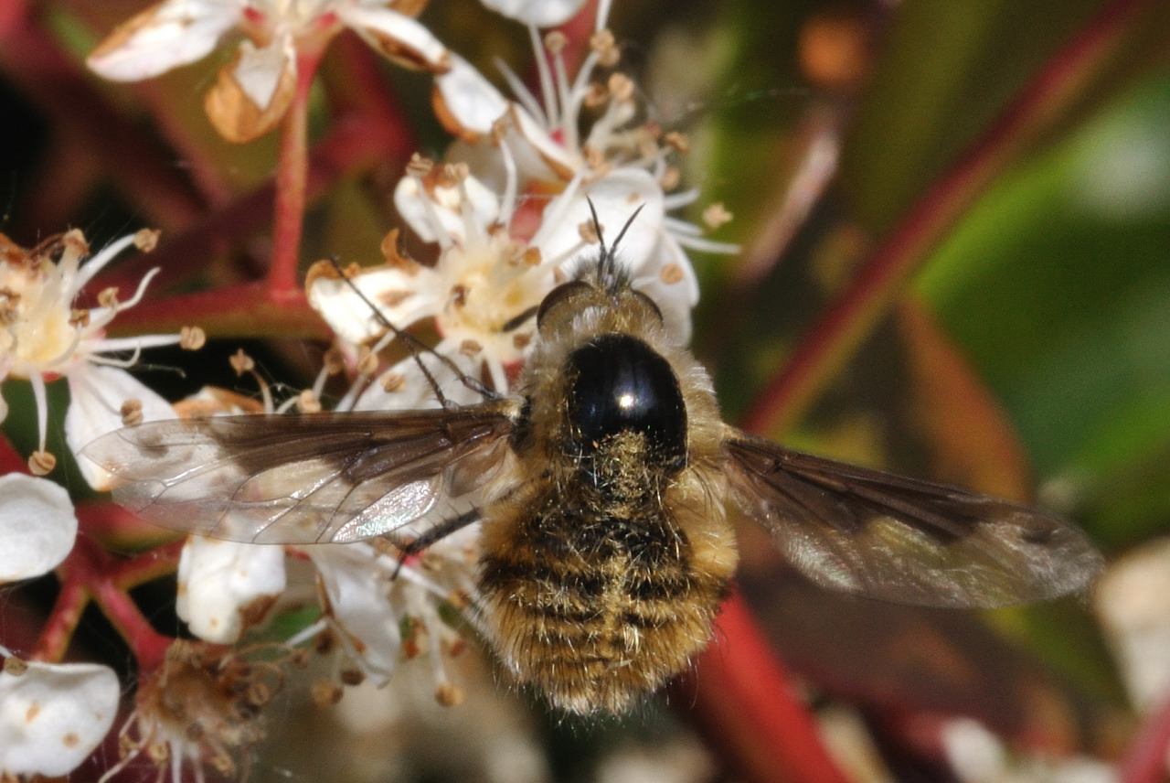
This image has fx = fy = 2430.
Q1. Please, the length of the bee fly? Use a full sentence.
A1. End to end, the bee fly spans about 2.3 cm.

Q2. Please tell me the depth of the bee fly as seen from the camera. Use a full sentence.
A2. The distance between the lens and the bee fly is 5.3 cm.

